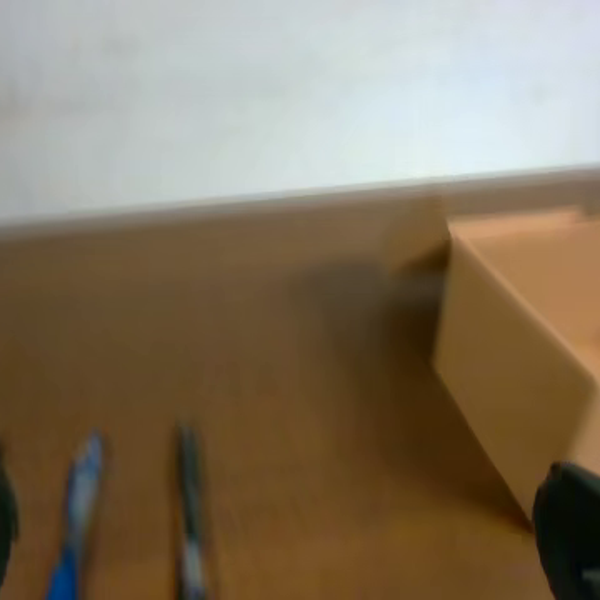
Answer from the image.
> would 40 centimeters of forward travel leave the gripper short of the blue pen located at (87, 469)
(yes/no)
No
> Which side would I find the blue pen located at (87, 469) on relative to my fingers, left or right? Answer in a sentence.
For the blue pen located at (87, 469), it's left.
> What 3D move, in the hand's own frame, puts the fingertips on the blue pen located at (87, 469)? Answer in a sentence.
You'd move 10.8 centimeters left, 14.4 centimeters down and 15.7 centimeters forward.
